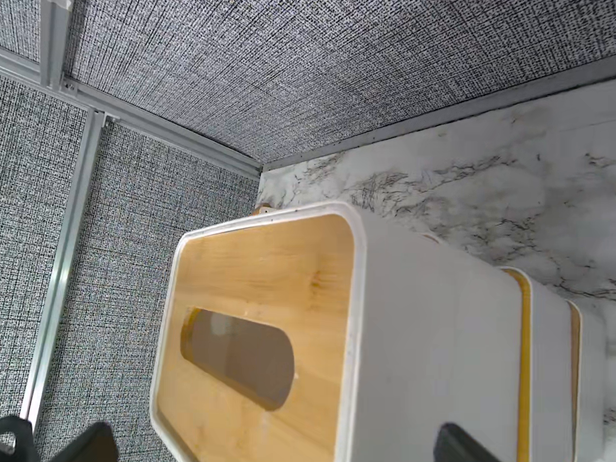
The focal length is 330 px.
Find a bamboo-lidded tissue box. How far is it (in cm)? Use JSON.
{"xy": [340, 336], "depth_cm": 11.4}
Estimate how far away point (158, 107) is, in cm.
70.4
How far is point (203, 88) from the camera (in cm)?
60.1
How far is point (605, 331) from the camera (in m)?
0.303
